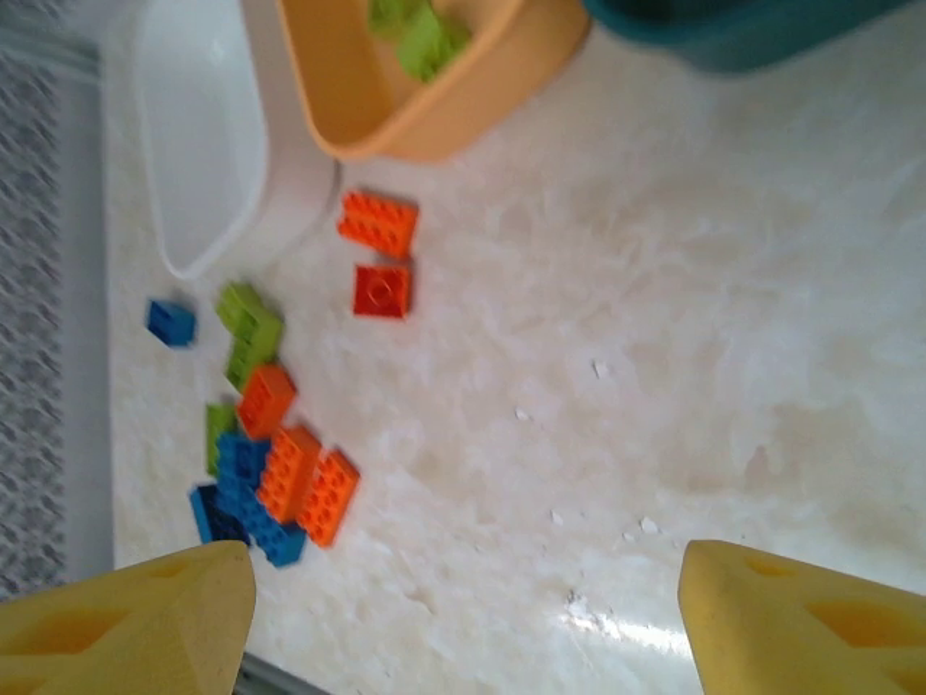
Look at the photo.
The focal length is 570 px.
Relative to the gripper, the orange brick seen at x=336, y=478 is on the left.
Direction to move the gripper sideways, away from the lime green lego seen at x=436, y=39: right.
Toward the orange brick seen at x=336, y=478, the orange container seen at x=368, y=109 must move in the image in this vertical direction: down.
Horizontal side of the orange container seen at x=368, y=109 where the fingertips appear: right
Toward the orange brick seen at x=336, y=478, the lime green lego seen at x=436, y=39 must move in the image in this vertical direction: down.
